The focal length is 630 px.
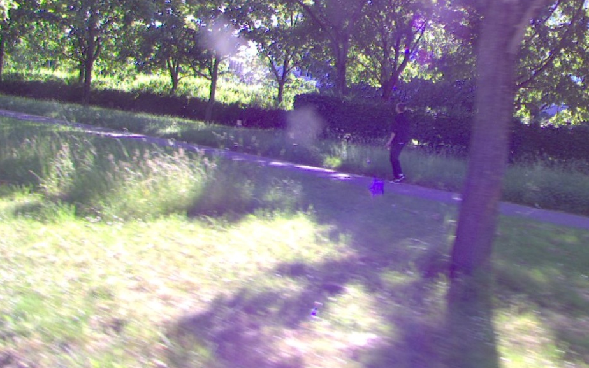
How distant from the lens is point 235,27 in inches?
1198

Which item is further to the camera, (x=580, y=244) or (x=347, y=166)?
(x=347, y=166)

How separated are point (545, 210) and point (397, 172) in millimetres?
3447

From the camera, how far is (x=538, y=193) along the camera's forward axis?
13437mm

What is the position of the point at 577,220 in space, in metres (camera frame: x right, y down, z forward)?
(5.47, 0.70, 11.61)

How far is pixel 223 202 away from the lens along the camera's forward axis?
803 cm

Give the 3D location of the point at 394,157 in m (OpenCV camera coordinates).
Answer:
(2.37, -0.59, 14.49)

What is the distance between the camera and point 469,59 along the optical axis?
31.4m

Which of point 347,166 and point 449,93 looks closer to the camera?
point 347,166

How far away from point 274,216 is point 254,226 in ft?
2.06

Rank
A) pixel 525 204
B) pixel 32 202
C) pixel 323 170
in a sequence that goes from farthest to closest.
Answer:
pixel 323 170, pixel 525 204, pixel 32 202

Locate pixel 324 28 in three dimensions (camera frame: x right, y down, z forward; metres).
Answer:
(1.58, -7.72, 31.91)

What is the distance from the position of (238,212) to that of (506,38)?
4.03m

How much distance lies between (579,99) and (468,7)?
1589 cm

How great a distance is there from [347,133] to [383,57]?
13.1 meters

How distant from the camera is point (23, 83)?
146 ft

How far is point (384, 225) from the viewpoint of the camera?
8.59m

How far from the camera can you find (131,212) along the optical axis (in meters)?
7.25

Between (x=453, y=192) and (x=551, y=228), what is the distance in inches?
189

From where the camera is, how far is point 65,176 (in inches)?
318

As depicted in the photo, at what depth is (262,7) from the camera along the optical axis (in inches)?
1244

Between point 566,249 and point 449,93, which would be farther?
point 449,93

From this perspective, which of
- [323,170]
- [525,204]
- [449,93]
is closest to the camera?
[525,204]
